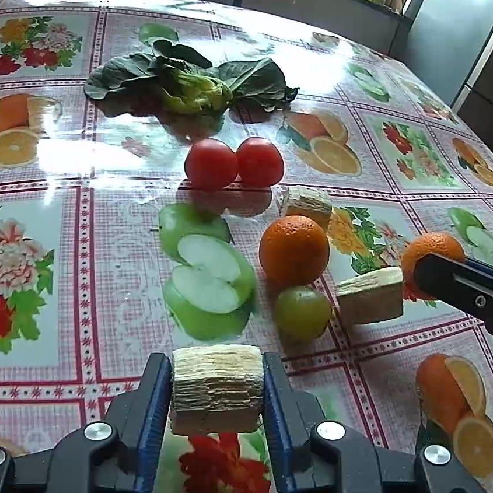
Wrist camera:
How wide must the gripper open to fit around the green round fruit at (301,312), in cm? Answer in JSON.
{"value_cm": 2.7}
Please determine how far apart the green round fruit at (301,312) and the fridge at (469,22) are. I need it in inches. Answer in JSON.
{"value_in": 62.1}
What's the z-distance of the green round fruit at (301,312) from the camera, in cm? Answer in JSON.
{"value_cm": 15.8}
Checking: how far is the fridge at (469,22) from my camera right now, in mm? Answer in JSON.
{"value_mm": 882}
